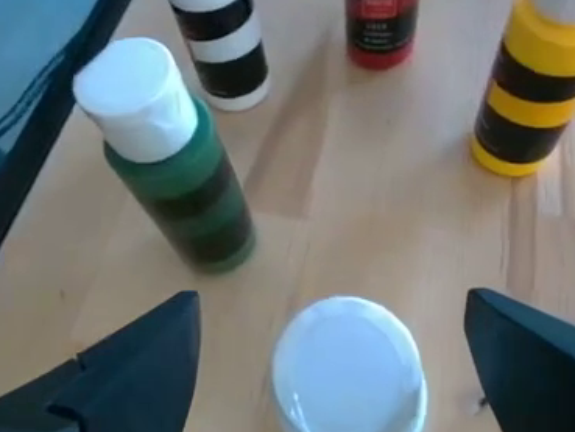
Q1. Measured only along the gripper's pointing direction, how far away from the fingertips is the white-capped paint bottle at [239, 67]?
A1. About 0.135 meters.

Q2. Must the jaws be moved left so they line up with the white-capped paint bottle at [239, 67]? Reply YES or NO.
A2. YES

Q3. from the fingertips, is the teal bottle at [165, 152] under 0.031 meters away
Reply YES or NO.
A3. NO

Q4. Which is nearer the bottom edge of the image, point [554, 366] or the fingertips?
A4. Point [554, 366] is nearer the bottom of the image than the fingertips.

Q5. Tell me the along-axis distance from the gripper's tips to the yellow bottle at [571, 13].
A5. Around 0.060 meters to go.

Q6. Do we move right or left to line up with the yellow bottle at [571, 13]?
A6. Right!

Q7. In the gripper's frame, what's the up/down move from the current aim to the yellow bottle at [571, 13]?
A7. Should be 0.061 meters up.

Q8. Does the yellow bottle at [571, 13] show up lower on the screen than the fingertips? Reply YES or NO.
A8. NO.

